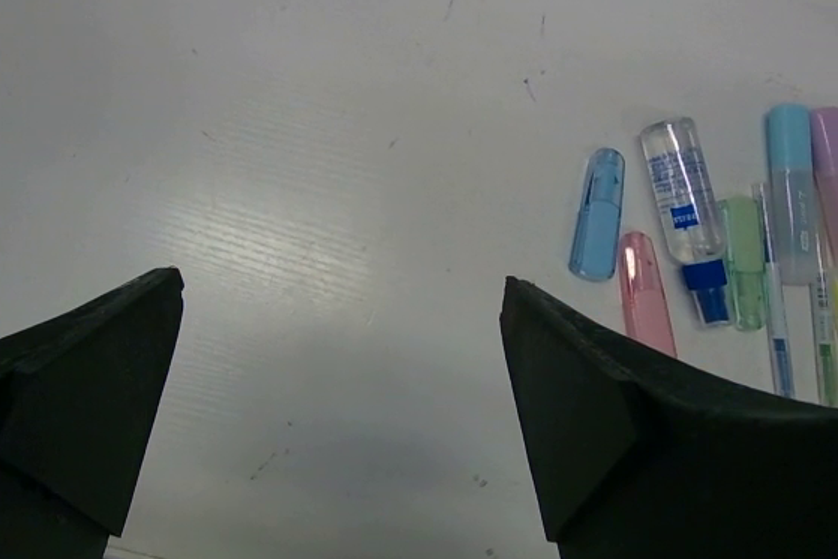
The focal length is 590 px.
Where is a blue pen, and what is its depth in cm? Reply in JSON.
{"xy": [598, 215], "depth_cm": 36.4}
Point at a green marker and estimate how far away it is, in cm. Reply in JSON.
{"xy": [739, 212], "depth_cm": 37.1}
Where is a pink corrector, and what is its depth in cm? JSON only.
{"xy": [642, 291], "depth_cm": 35.9}
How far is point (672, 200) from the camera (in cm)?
35.8
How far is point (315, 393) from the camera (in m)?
0.349
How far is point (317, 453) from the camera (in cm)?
34.4
